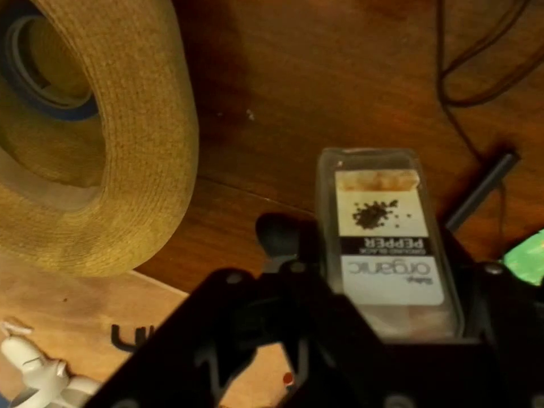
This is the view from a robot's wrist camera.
**For my depth test, please say which of the point at (116, 184) and the point at (66, 24) is the farther object.**
point at (116, 184)

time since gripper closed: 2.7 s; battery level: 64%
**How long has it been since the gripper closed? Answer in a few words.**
2.7 seconds

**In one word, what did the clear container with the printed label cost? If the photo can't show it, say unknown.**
Unknown

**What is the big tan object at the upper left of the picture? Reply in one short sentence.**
It looks like a hat with a woven texture.

**Looking at this photo, what's the depth of the point at (80, 238) (cm)? Just the number.**
36.7

**Which one is less deep in the scene, the point at (163, 195) or the point at (214, 76)?**
point at (163, 195)

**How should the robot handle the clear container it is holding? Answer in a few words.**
Grip its sides gently but firmly.

**what is distance of the pepper label located at (389, 238) to the camera
(in cm) Just the number.**
13.9

